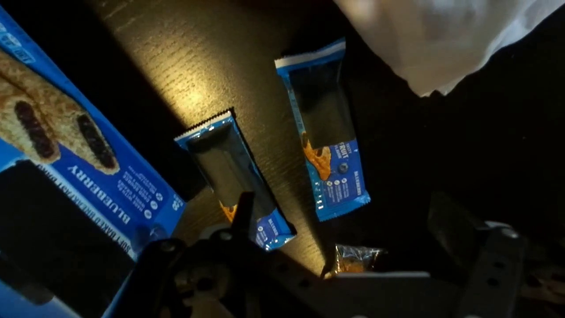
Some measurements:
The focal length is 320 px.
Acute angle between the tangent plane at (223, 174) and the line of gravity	79 degrees
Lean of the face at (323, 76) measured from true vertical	70 degrees
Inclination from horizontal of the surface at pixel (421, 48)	36 degrees
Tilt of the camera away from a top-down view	26 degrees
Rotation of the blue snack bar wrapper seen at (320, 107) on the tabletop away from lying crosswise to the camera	75 degrees
